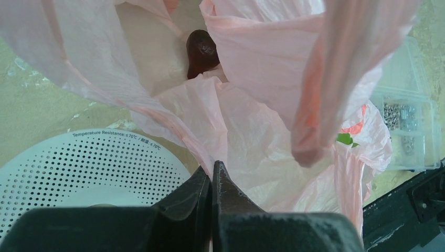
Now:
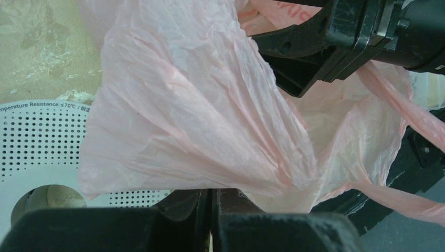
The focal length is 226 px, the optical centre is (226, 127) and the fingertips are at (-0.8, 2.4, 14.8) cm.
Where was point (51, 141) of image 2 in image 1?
[109, 165]
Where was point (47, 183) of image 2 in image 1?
[98, 202]
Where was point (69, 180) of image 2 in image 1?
[115, 201]
